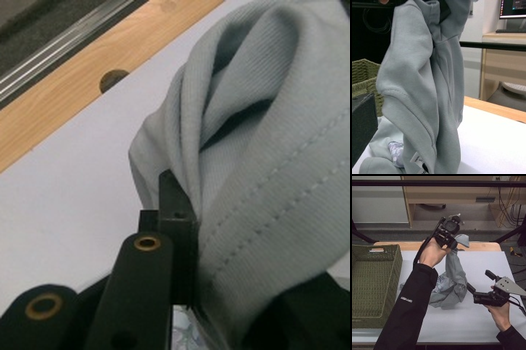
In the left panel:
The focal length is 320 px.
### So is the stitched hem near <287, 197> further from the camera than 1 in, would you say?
Yes.

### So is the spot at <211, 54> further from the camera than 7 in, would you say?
No.

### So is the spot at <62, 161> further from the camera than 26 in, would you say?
No.

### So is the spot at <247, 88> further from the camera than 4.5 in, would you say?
No.

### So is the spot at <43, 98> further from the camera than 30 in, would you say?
No.

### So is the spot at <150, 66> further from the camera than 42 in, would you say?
No.

